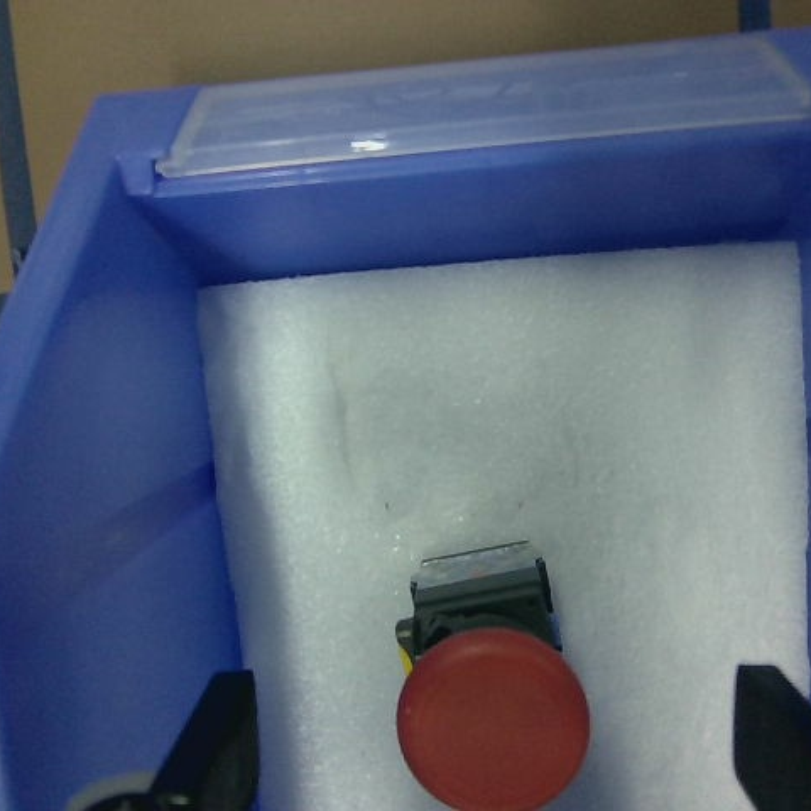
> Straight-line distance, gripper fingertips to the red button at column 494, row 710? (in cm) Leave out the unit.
0.8
